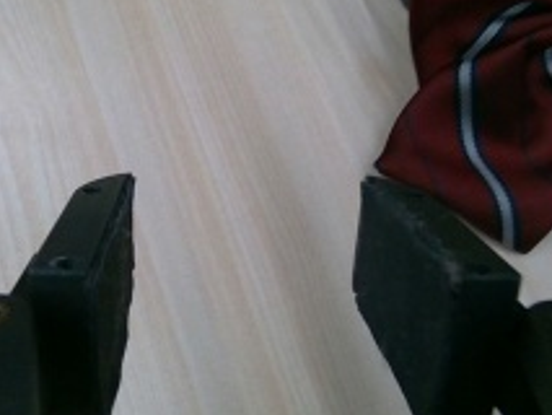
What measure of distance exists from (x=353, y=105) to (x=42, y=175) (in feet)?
0.397

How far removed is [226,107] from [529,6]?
0.346 feet

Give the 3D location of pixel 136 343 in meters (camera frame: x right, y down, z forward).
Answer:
(-0.050, 0.049, 0.198)

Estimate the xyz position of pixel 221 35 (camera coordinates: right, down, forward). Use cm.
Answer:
(-2.2, -6.8, 21.7)

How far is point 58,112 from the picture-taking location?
8.21 inches

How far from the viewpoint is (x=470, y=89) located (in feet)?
0.663

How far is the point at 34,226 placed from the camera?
20.1 centimetres

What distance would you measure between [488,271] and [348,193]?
13.6 centimetres

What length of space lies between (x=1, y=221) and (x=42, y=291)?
0.497 feet

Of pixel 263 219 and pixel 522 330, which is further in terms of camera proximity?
pixel 263 219

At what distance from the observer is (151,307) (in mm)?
200

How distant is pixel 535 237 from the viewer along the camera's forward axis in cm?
20.6

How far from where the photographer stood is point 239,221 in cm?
20.7

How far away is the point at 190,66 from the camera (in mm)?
215

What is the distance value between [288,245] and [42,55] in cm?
12.2

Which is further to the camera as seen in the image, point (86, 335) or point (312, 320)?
point (312, 320)

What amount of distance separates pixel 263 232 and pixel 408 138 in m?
0.060

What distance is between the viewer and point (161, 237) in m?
0.204

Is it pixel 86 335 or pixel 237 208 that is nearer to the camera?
pixel 86 335

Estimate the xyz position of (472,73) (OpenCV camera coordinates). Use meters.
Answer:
(0.066, -0.046, 0.200)

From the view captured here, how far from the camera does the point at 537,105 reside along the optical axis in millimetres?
209
